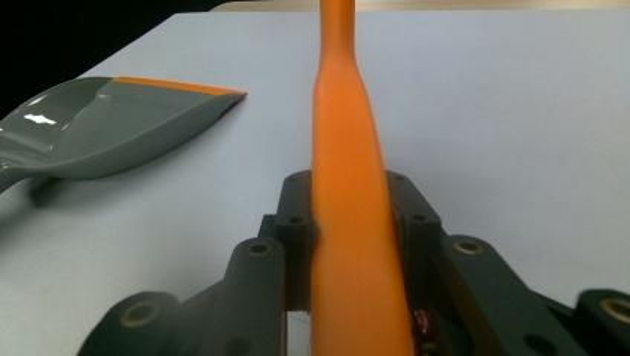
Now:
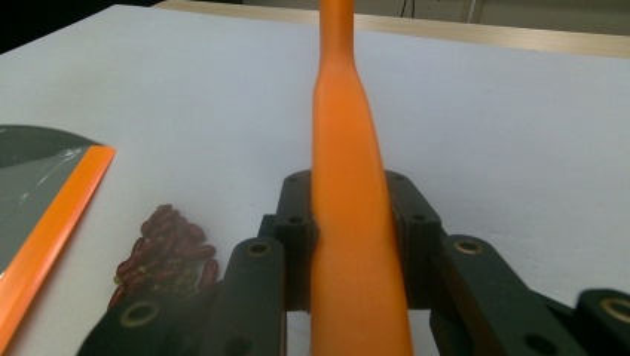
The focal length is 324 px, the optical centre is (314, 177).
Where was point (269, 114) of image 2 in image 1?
[429, 122]
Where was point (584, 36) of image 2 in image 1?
out of view
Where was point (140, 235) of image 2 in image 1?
hidden
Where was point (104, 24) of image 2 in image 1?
[172, 35]
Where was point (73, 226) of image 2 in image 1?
hidden
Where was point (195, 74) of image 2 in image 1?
[305, 80]
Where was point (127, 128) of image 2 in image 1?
[251, 152]
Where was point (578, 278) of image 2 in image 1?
out of view
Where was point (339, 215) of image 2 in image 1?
moved
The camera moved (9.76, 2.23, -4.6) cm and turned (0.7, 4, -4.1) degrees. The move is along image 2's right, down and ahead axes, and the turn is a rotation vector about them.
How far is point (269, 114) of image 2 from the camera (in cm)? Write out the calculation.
In image 1: (429, 122)
Lens distortion: small
Corrected for the turn = (429, 122) rotated by (-0.7, -4, 4.1) degrees = (407, 135)
Shift in x = 407 − 269 = 138 px
Pixels from centre = 407 − 314 = 93 px
Depth = (focal length × move right − pixels from centre × move ahead) / shift = (324 × 9.76 − 93 × (-4.6)) / 138 = (3162.24 − (-427.8)) / 138 = 3590.04 / 138 = 26.0 cm
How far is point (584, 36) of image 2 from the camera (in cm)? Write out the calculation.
In image 1: out of view, so can't triangulate
Depth ≈ 33.9 cm
